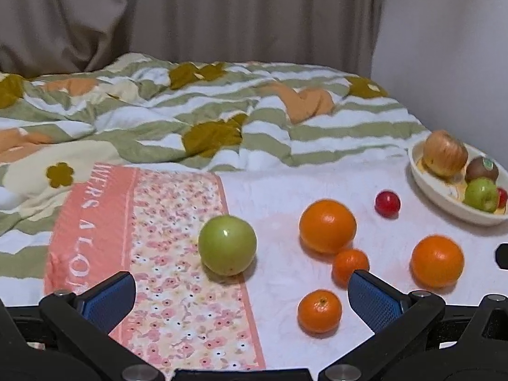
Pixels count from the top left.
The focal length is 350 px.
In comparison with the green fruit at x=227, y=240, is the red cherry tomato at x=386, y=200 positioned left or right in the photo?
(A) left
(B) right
(B) right
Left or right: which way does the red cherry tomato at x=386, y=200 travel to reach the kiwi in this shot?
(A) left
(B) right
(B) right
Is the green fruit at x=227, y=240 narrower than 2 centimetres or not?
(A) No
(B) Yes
(A) No
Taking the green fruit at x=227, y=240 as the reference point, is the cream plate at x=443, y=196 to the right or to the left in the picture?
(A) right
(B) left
(A) right
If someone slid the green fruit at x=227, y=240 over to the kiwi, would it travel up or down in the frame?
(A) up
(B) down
(A) up
